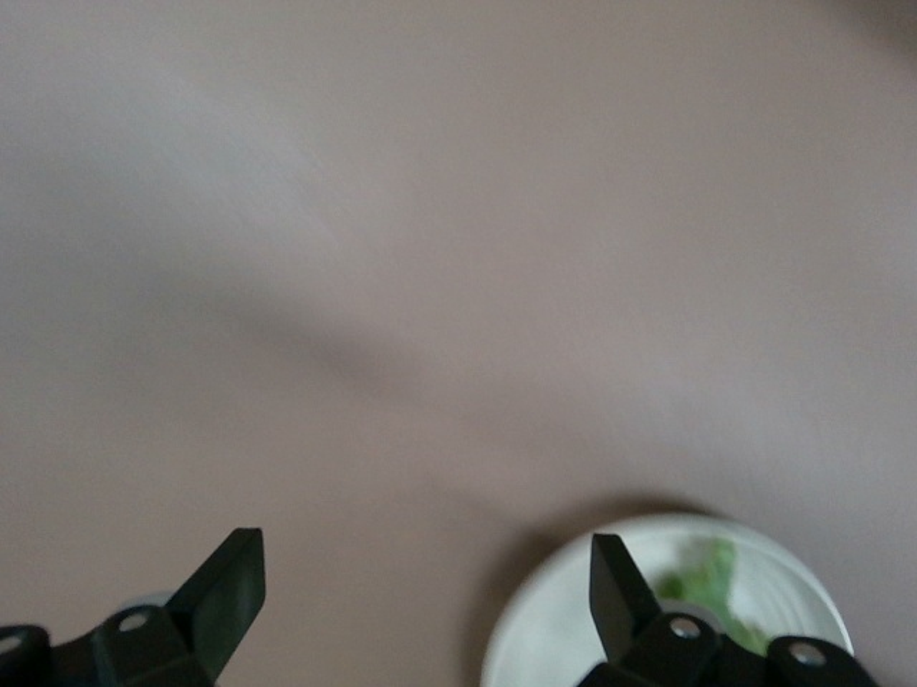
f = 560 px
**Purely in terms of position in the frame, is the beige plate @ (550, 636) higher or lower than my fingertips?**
Lower

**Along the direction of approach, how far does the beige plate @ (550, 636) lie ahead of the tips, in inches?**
4.9 in

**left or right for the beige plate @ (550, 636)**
Right

